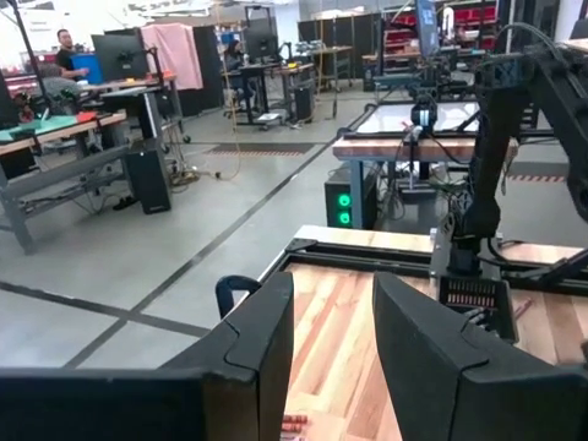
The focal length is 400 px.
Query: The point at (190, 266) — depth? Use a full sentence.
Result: The point at (190, 266) appears at a camera distance of 277.6 centimetres.
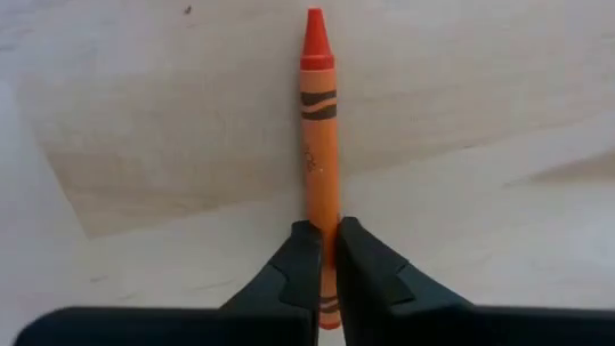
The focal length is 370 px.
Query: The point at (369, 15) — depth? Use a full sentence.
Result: The point at (369, 15) appears at a camera distance of 8.0 centimetres.
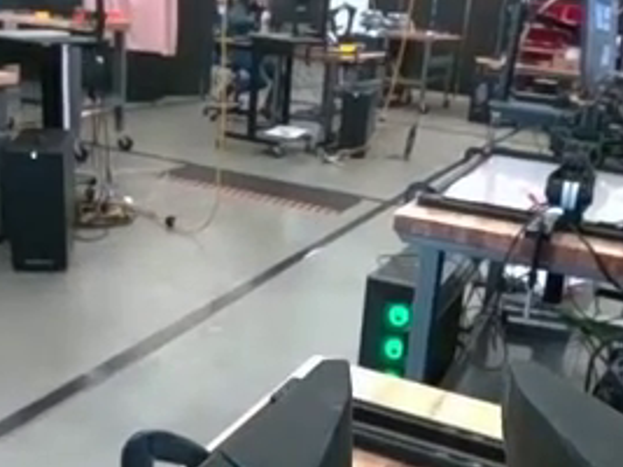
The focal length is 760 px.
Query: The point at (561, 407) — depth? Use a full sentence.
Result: The point at (561, 407) appears at a camera distance of 8.4 centimetres.
